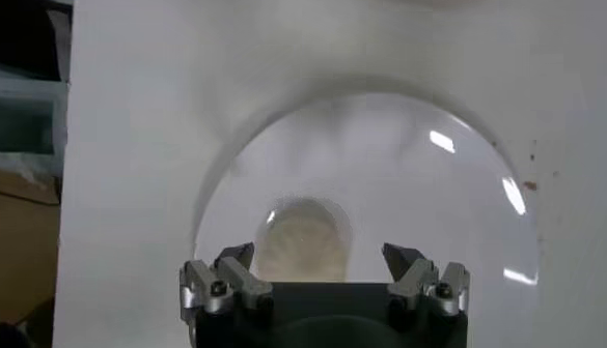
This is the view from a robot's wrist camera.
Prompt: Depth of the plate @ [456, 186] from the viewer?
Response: About 32.7 cm.

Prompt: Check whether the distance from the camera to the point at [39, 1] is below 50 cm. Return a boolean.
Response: false

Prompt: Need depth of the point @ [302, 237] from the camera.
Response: Looks like 31.2 cm.

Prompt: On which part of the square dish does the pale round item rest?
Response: The dish is round rather than square, and the pale item is on its left side.

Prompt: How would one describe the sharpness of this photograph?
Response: The photograph is somewhat soft and lacks fine detail.

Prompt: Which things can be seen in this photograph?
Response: A gripper, a round dish, a pale round item and a white surface.

